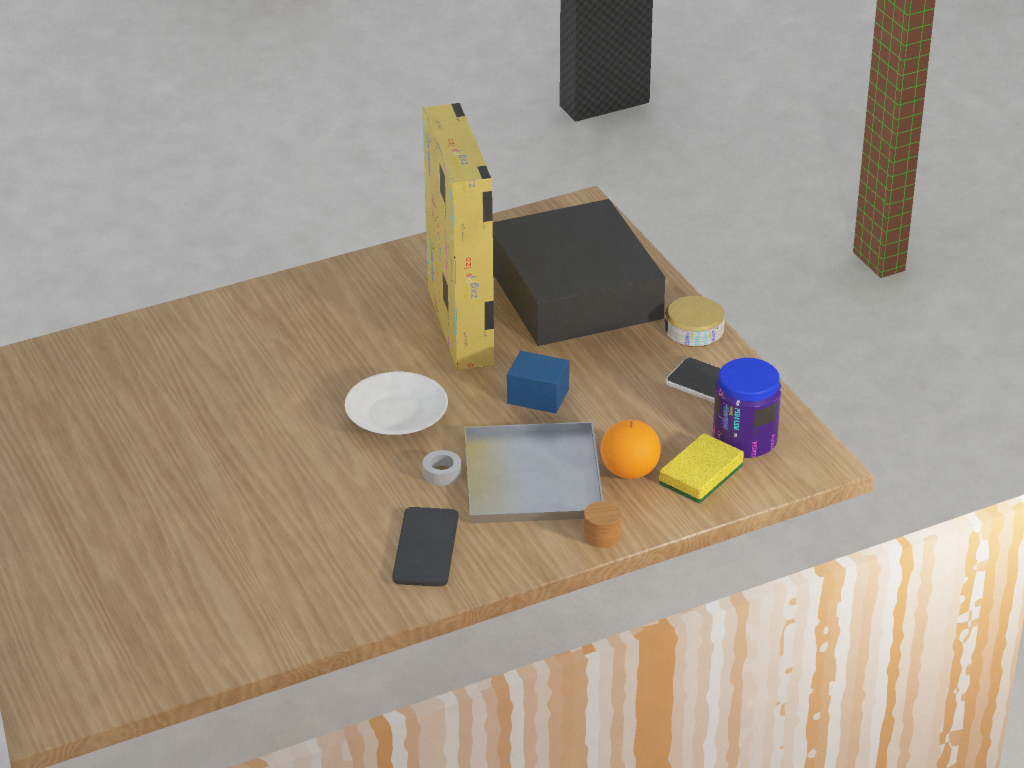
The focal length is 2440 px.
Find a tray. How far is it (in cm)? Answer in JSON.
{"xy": [531, 471], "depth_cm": 325.3}
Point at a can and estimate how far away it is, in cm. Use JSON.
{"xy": [694, 321], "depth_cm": 346.9}
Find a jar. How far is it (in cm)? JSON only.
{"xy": [747, 406], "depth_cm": 321.9}
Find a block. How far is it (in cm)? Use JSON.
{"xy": [538, 382], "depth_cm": 333.4}
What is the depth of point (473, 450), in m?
3.290
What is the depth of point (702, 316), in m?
3.478
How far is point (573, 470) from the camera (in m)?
3.254
